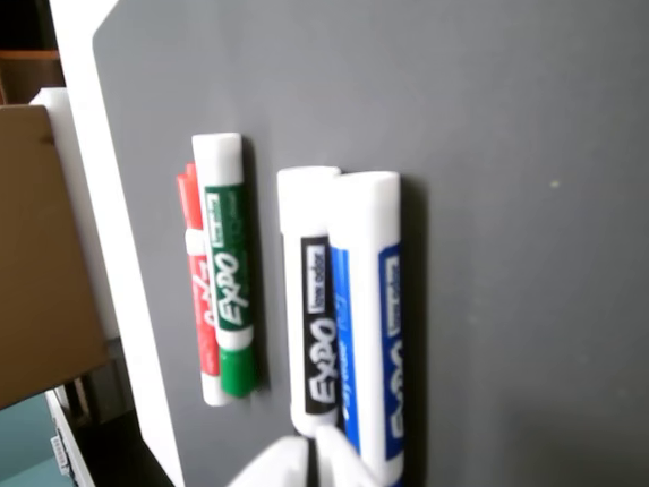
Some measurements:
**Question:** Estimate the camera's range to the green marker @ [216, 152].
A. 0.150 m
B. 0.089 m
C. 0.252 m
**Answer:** A.

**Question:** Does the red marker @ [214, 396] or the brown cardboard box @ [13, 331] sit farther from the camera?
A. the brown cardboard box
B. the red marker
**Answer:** A.

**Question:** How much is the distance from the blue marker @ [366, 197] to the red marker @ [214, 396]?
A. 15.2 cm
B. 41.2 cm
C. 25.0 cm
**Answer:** A.

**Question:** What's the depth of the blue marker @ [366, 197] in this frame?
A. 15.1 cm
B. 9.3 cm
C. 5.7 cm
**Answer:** B.

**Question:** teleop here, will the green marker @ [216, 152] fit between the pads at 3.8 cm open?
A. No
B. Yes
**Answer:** B.

